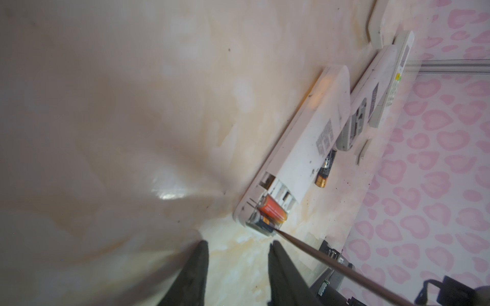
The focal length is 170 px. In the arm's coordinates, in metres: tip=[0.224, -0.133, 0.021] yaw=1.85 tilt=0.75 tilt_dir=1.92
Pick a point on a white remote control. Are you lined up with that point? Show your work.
White remote control: pixel (305, 148)
Spot straight below the gripper: (218, 233)
Gap right in the image: about 0.061 m
Gap up in the image: about 0.041 m
Image right, in the arm's axes = (cos(yaw), sin(yaw)) = (cos(1.85), sin(1.85)) = (-0.276, 0.961)
Image up, in the arm's axes = (-sin(yaw), cos(yaw)) = (-0.961, -0.276)
Move = gap right * image right + gap up * image up = 0.061 * (-0.276, 0.961) + 0.041 * (-0.961, -0.276) = (-0.056, 0.047) m
New position = tip + move = (0.224, -0.133) + (-0.056, 0.047) = (0.168, -0.086) m
Distance to move = sqrt((-0.056)^2 + 0.047^2) = 0.073 m
Lined up (within 0.02 m)? 0.073 >= 0.02, so no
